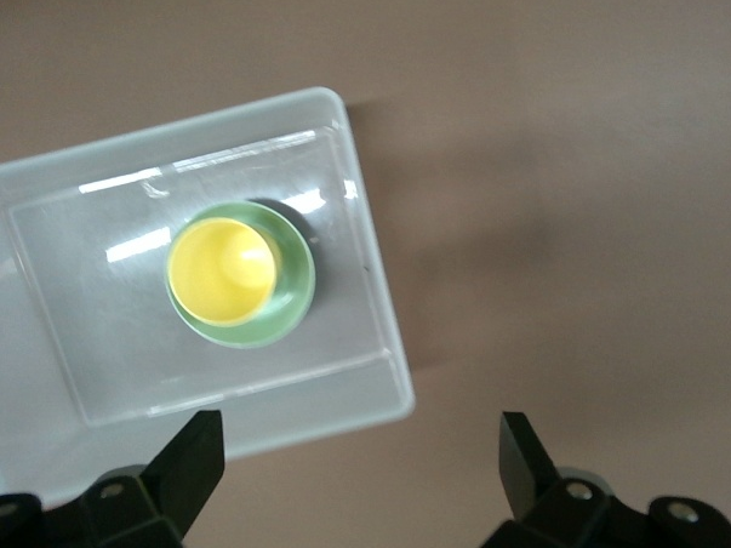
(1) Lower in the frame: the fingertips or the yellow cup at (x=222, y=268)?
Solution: The fingertips.
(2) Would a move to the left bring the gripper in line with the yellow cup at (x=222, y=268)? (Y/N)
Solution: Y.
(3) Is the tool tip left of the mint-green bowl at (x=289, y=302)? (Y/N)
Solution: N.
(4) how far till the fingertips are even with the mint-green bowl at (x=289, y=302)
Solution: 225 millimetres.
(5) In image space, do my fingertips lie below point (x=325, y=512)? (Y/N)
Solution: N.
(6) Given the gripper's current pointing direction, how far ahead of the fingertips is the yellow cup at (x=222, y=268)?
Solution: 209 millimetres.
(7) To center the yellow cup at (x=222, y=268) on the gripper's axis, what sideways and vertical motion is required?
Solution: Left 123 millimetres, up 39 millimetres.
